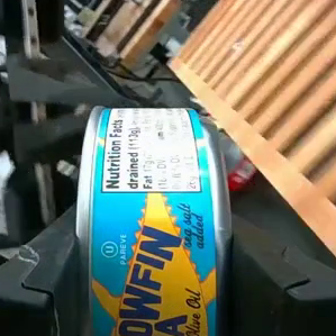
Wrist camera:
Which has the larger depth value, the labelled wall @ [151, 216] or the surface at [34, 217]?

The surface at [34, 217]

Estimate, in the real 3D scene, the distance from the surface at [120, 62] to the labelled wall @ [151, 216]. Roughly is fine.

~1587 millimeters

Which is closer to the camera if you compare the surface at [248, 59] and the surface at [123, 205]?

The surface at [123, 205]

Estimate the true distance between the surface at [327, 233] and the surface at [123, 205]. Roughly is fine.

~137 millimeters

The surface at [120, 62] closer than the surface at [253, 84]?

No

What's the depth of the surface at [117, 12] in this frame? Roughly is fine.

~2088 millimeters

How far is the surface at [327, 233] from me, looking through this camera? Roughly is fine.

~184 millimeters

